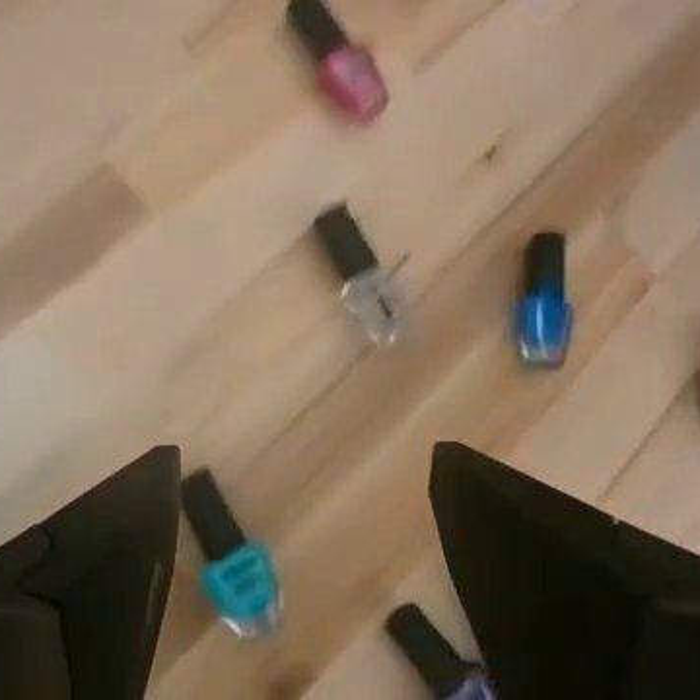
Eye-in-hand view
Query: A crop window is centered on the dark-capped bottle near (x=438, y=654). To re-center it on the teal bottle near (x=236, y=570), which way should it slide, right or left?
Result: left
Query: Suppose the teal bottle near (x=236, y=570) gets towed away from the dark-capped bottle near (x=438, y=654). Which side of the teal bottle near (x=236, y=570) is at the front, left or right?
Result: left
